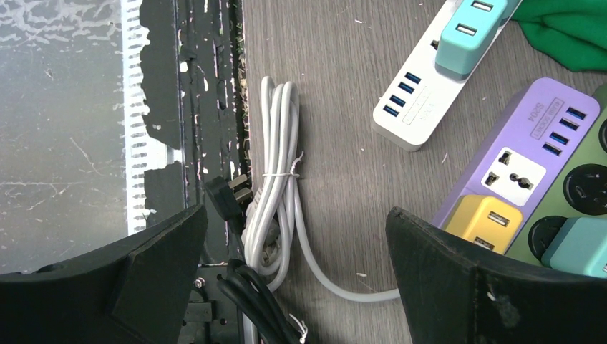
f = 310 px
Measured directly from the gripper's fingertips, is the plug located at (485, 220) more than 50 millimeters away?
yep

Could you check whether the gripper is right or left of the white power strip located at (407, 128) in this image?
left

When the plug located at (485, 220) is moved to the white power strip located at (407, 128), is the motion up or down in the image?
up

